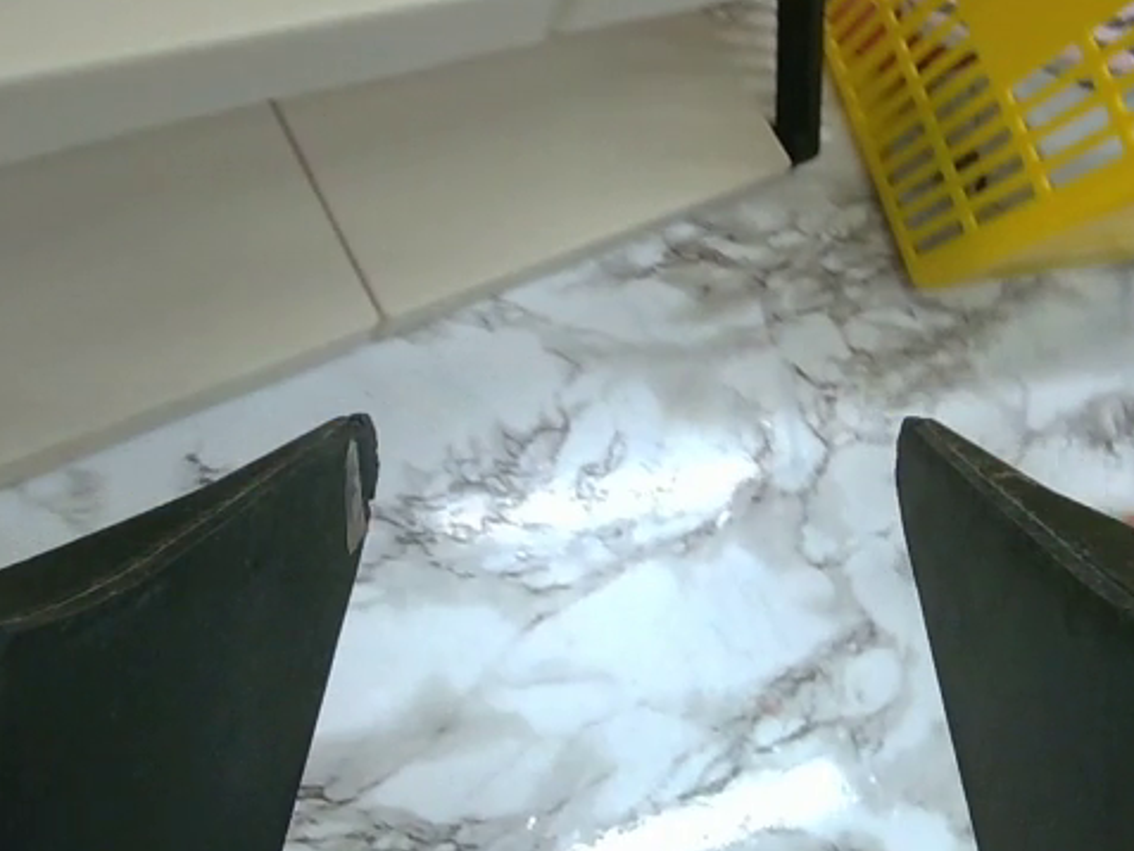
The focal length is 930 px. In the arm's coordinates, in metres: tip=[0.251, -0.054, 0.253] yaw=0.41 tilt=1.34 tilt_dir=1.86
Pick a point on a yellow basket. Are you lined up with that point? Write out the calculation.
Yellow basket: pixel (1047, 117)
Going straight down, the gripper lands at: (367, 612)
Offset right in the image ≈ 0.248 m
Offset up in the image ≈ 0.215 m
Image right, in the arm's axes = (cos(yaw), sin(yaw)) = (cos(0.41), sin(0.41)) = (0.917, 0.399)
Image up, in the arm's axes = (-sin(yaw), cos(yaw)) = (-0.399, 0.917)
Move = offset right × image right + offset up × image up = 0.248 × (0.917, 0.399) + 0.215 × (-0.399, 0.917) = (0.142, 0.296) m
New position = tip + move = (0.251, -0.054) + (0.142, 0.296) = (0.393, 0.242) m
Distance to move = √(0.142² + 0.296²) = 0.328 m
Lined up (within 0.02 m)? 0.328 ≥ 0.02, so no
